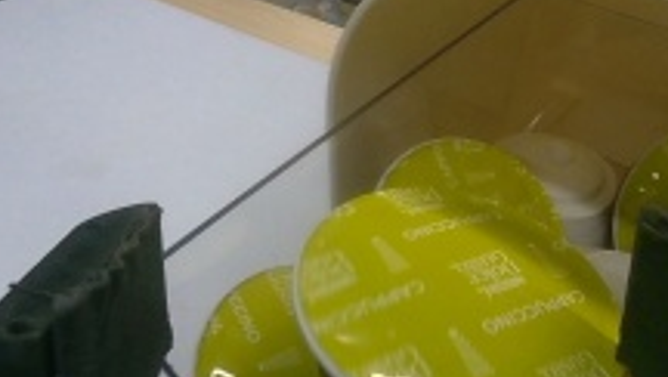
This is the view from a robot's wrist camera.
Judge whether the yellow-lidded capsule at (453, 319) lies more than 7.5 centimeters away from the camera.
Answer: yes
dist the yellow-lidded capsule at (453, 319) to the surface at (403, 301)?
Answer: 1.0 centimeters
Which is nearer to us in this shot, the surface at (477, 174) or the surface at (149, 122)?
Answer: the surface at (477, 174)
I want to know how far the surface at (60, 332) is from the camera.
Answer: 6.7 centimeters
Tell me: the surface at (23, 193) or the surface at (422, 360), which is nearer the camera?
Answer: the surface at (422, 360)
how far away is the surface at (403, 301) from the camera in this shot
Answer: 12.9 centimeters
